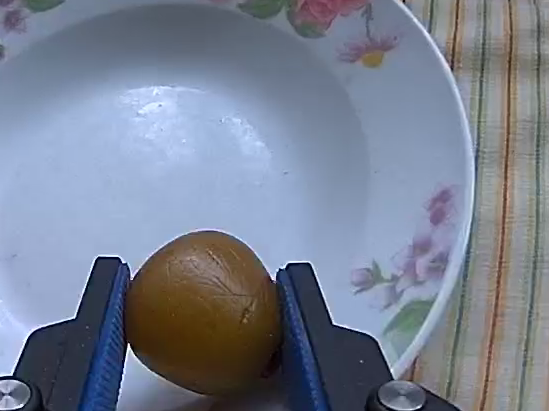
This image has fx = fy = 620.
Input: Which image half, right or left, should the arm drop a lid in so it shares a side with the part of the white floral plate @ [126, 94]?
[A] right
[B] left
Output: B
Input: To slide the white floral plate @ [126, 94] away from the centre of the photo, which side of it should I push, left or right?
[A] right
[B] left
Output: A
